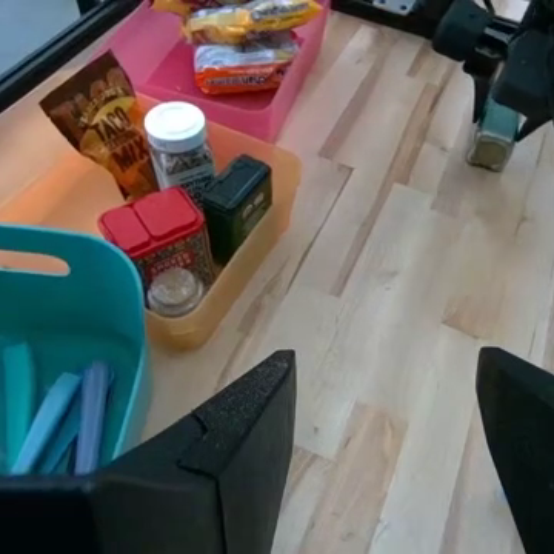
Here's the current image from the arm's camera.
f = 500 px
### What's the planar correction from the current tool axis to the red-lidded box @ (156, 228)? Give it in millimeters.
The in-plane displacement from the gripper axis to the red-lidded box @ (156, 228) amounts to 142 mm to the left and 29 mm down.

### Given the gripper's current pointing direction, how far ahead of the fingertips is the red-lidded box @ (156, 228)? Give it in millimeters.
Looks like 244 mm.

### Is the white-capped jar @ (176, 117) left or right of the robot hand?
My answer: left.

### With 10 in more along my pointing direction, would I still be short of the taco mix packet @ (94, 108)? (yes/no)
Yes

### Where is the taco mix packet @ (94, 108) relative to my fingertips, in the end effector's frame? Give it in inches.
Using the gripper's own axes, the move from the fingertips to the taco mix packet @ (94, 108) is 8.4 in to the left, 2.0 in up and 12.9 in forward.

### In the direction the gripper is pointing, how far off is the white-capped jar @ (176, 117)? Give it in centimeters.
30.1 cm forward.

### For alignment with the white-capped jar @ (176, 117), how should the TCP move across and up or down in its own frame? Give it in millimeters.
Shift 138 mm to the left and 43 mm up.

